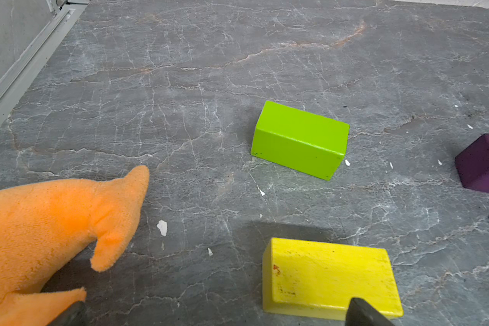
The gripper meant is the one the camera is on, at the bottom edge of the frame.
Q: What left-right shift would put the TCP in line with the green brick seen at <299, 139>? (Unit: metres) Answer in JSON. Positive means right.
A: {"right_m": 0.054}
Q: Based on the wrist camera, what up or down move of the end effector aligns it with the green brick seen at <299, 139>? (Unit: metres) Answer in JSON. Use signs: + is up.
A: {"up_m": 0.029}
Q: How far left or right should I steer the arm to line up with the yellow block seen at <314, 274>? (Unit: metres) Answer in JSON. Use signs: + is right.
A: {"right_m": 0.047}
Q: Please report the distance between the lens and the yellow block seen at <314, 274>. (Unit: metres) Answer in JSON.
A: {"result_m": 0.125}
